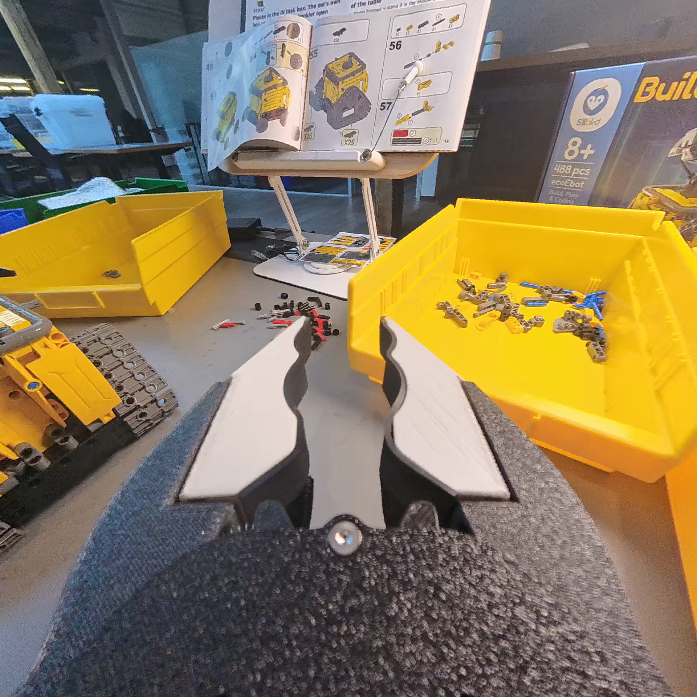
Can you measure point (132, 184) to point (668, 493)?
(A) 2.190 m
(B) 1.066 m
(C) 4.503 m
(B)

please estimate depth for point (247, 583)
(A) 0.046 m
(B) 0.015 m
(C) 0.081 m
(D) 0.026 m
(A)

How far does point (553, 412) sit from point (40, 53)?
(A) 3.054 m
(B) 6.406 m
(C) 0.694 m
(D) 1.456 m
(B)

Camera distance of point (668, 493)?
(A) 0.182 m
(B) 0.775 m
(C) 0.376 m
(A)

I'm wondering how far point (247, 583) is from point (136, 105).
(A) 33.832 m
(B) 7.088 m
(C) 15.485 m
(B)

Which of point (211, 327) and point (553, 412) is the camera farther from?
(A) point (553, 412)
(B) point (211, 327)
(B)

Ranking point (132, 184) and point (136, 105) by distance from the camera, which comes out farther?
(A) point (132, 184)
(B) point (136, 105)
(B)

